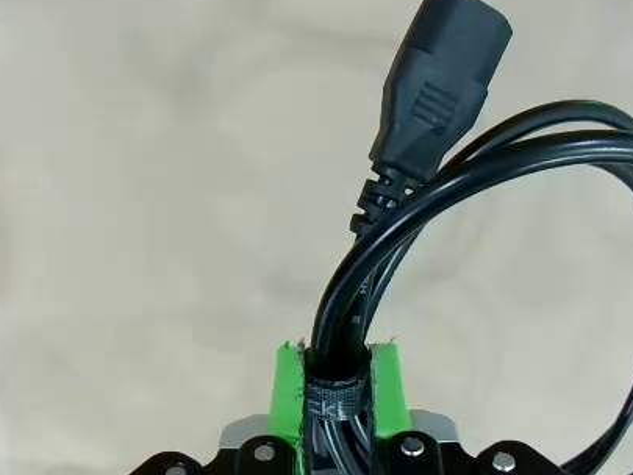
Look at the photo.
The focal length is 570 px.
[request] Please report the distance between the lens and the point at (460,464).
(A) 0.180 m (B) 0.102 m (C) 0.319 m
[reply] (B) 0.102 m
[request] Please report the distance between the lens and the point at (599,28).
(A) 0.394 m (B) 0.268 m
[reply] (B) 0.268 m
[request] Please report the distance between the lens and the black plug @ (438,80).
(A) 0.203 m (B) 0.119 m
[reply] (B) 0.119 m
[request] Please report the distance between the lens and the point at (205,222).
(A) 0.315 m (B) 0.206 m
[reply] (A) 0.315 m
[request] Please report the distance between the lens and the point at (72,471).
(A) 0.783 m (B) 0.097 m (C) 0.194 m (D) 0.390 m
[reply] (D) 0.390 m
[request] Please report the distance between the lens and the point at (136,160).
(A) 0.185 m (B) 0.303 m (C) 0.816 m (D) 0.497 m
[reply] (B) 0.303 m
